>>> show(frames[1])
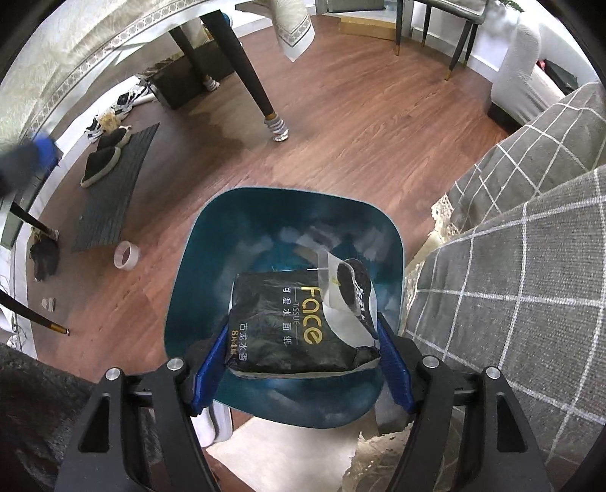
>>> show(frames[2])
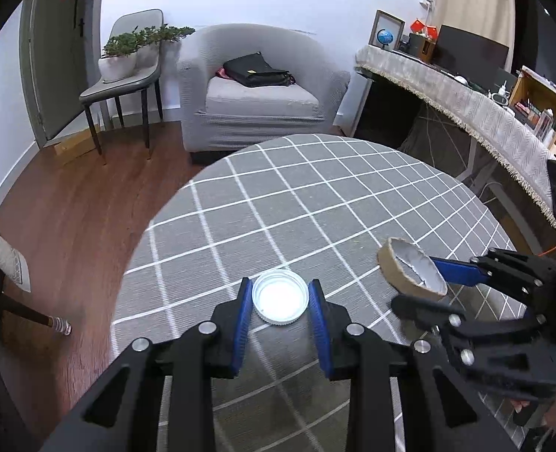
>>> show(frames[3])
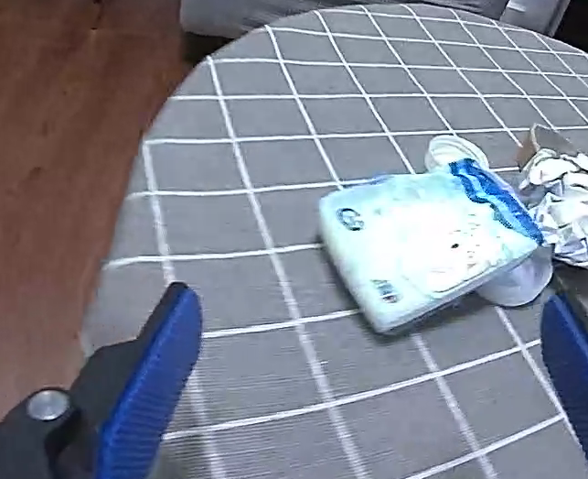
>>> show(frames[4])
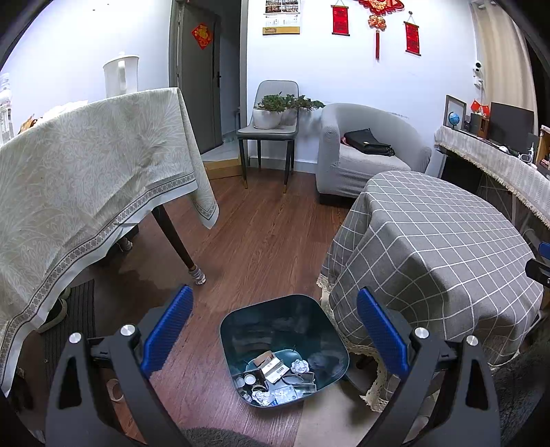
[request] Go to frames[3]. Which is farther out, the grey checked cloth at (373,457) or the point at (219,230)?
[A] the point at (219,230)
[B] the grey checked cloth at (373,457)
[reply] [A]
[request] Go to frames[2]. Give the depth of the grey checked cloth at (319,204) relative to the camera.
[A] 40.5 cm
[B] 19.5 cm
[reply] [B]
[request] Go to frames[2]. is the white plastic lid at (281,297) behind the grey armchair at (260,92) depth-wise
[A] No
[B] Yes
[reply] [A]
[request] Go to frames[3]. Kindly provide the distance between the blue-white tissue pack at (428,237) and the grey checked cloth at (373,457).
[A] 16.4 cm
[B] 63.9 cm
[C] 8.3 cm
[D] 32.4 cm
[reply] [C]
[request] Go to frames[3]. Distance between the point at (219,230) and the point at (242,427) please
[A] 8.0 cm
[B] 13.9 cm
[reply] [A]
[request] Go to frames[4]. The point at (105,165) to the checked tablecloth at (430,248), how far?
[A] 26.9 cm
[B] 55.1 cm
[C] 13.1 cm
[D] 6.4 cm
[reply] [B]
